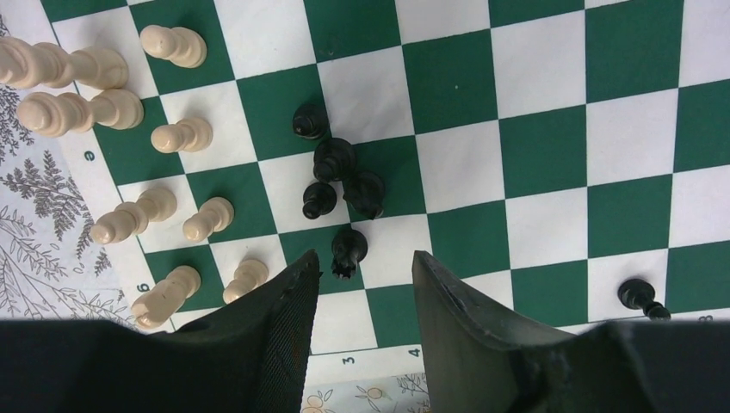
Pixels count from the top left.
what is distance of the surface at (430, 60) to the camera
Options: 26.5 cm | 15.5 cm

15.5 cm

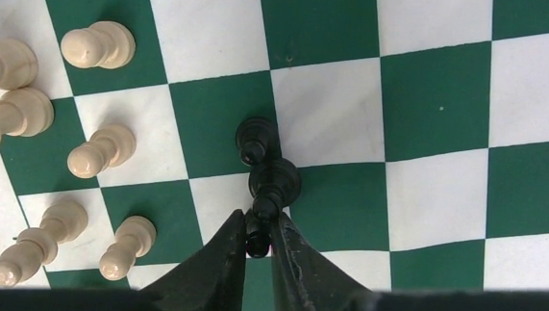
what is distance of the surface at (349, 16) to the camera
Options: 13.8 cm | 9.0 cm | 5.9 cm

13.8 cm

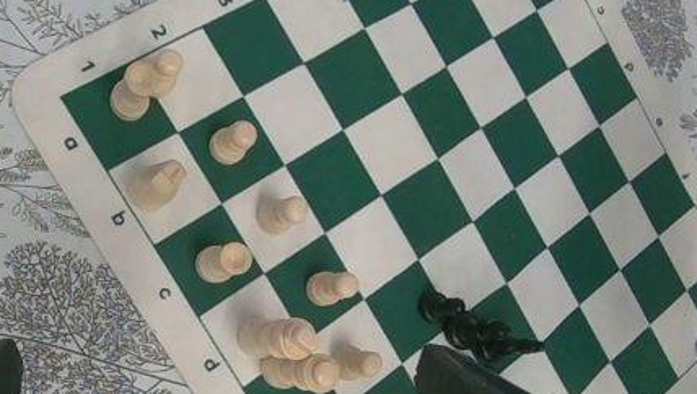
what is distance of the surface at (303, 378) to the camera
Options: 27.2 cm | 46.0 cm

27.2 cm

